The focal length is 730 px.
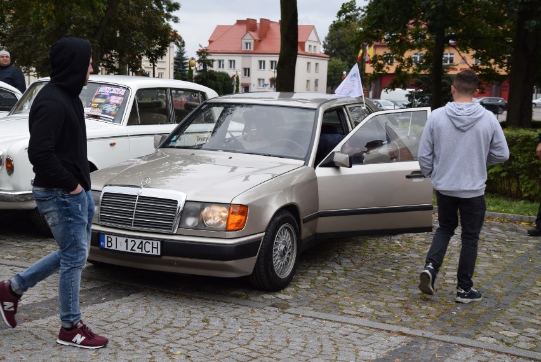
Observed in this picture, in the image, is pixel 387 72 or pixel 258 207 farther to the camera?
pixel 387 72

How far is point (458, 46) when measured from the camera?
28.3 meters

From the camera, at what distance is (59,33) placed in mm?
32625

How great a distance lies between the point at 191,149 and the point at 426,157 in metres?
2.45

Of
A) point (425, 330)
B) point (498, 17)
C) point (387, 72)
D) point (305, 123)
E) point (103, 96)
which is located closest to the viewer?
point (425, 330)

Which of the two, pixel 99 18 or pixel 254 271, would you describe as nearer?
pixel 254 271

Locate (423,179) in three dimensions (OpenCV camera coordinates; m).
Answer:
(1.57, -0.01, 7.49)

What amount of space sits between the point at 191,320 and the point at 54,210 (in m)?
1.50

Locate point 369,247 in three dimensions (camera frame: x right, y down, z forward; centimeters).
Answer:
(116, 77, 855)

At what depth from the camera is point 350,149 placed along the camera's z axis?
735cm

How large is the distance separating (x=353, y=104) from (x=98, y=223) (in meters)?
3.49

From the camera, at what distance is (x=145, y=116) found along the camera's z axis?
9.46 m

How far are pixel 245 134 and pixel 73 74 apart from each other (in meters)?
3.10

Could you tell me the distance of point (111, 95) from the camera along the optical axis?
9.33m

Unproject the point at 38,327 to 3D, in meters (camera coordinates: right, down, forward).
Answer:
(-1.63, 1.03, 5.13)

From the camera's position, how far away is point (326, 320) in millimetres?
5641

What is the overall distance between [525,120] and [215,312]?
17.1m

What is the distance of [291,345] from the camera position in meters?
5.05

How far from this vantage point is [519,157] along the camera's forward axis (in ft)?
38.0

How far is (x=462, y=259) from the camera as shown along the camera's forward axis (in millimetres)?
6344

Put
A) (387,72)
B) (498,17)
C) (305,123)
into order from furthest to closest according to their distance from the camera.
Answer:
(387,72) > (498,17) > (305,123)

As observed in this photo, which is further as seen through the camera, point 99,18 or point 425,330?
point 99,18

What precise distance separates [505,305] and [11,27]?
40.9m
